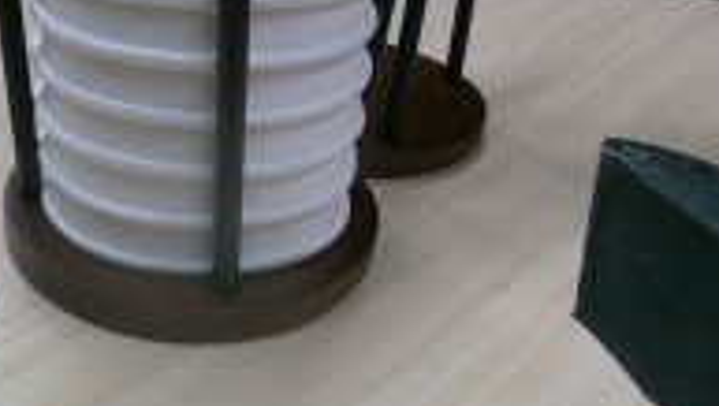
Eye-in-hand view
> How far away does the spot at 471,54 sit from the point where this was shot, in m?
0.404 m
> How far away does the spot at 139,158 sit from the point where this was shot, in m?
0.178 m
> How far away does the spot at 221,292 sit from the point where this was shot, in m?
0.192 m
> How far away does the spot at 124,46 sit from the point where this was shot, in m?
0.164 m
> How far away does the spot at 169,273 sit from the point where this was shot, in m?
0.194 m
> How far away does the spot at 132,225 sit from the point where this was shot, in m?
0.188 m
